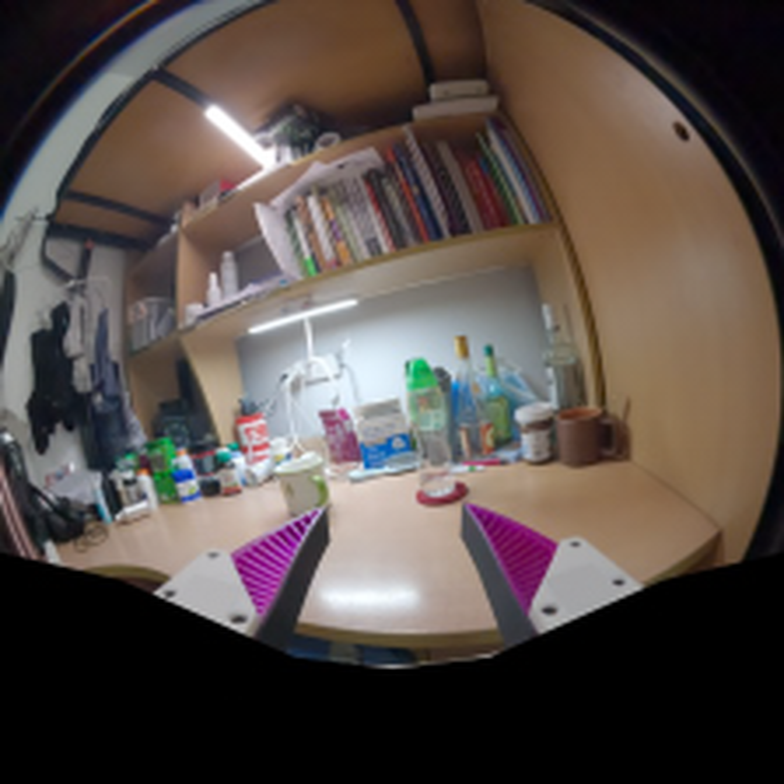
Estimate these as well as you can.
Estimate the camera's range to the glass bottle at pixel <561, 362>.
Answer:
0.574 m
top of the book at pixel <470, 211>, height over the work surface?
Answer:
0.712 m
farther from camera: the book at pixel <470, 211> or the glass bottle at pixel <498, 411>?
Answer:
the glass bottle
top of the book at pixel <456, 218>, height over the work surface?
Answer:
0.743 m
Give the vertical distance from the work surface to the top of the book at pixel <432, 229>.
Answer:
0.742 m
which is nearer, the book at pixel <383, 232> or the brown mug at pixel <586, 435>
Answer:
the brown mug
